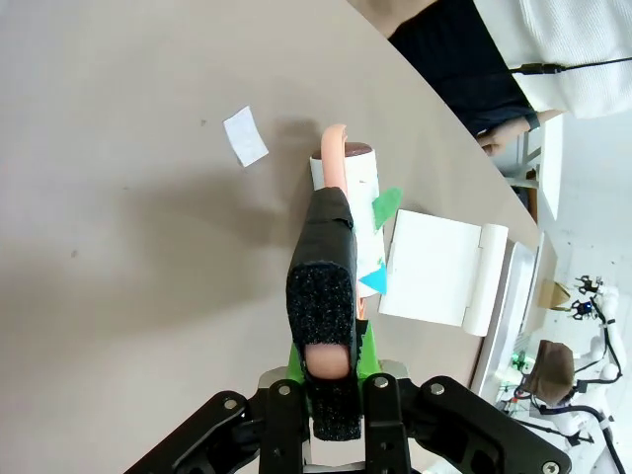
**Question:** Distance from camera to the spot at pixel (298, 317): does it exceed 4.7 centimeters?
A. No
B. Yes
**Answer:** B

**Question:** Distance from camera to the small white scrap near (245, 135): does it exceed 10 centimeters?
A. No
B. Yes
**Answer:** B

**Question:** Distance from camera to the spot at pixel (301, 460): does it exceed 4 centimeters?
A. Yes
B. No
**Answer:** A

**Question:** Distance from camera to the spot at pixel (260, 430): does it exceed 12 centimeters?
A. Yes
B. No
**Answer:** B

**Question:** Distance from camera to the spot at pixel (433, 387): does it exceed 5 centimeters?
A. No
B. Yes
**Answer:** B

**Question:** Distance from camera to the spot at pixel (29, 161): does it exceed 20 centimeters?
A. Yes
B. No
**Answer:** B

